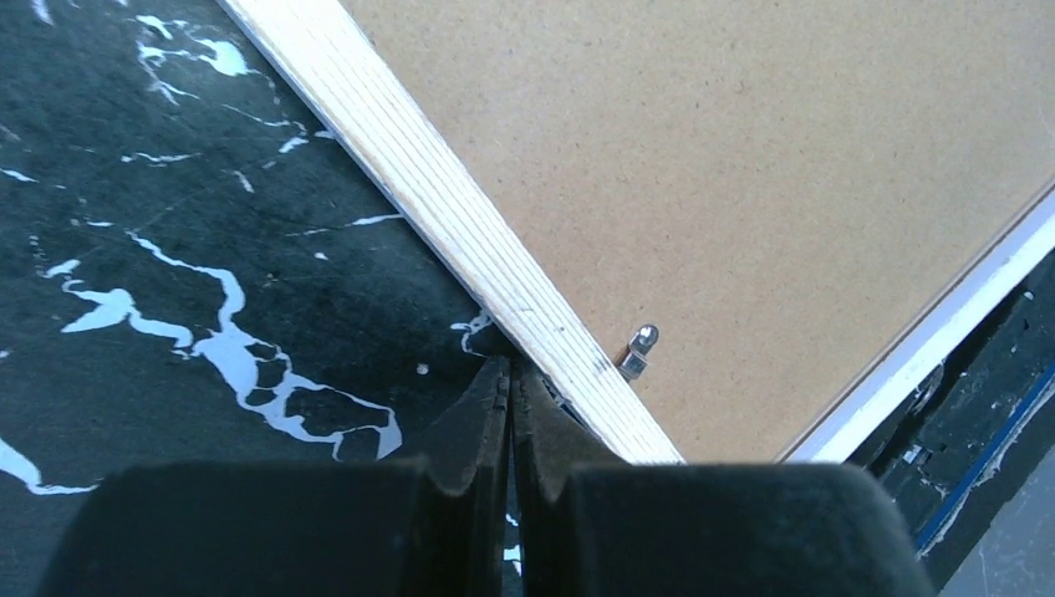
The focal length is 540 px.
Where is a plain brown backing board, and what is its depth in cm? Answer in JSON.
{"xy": [753, 164], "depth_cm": 15.1}
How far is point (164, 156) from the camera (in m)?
0.10
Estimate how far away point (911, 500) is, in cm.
27.3
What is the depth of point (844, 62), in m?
0.15
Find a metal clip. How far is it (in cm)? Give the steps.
Pixel: (631, 367)
Edges: (625, 378), (652, 325)
Span in the image = √((652 − 625)² + (378 − 325)²) = 59 px
Physical span ≈ 1.7 cm
Distance from the camera = focal length × physical span / span in the image = 540 × 1.7 / 59 = 15.6 cm
